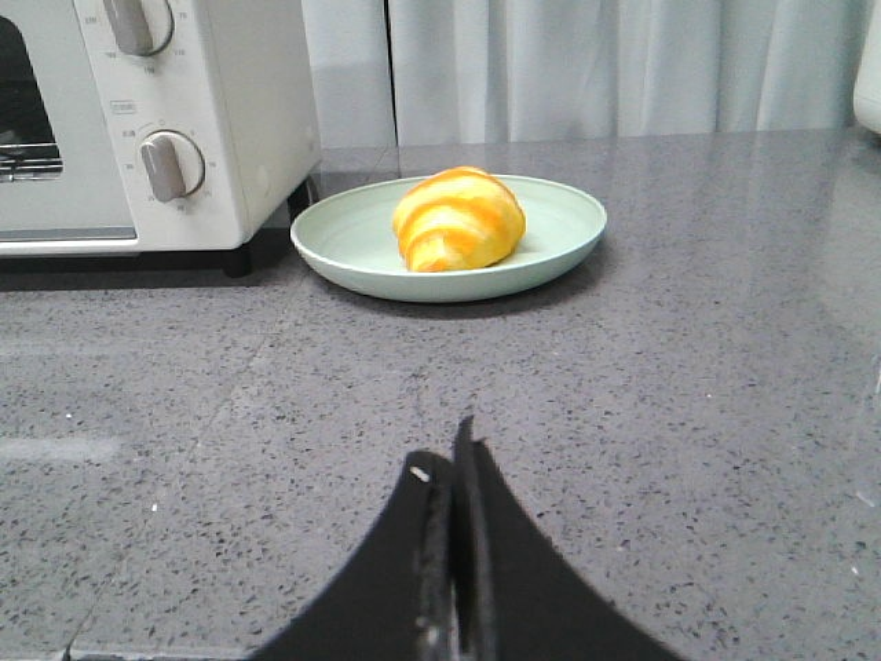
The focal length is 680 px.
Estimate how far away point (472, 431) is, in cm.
27.0
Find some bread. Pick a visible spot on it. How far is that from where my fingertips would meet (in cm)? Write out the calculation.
Where the fingertips would meet: pixel (453, 500), depth ≈ 11.7 cm
Bread: pixel (457, 219), depth ≈ 39.2 cm
Forward = object depth − fingertip depth = 39.2 − 11.7 = 27.5 cm
Right of the fingertips ≈ 0.9 cm
Down from the fingertips ≈ -8.7 cm
Total distance = √(forward² + right² + down²) = √(27.5² + 0.9² + (-8.7)²) = 28.9 cm
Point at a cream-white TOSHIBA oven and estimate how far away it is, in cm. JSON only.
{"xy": [249, 124], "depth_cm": 40.2}
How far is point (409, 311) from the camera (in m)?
0.37
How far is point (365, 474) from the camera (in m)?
0.25
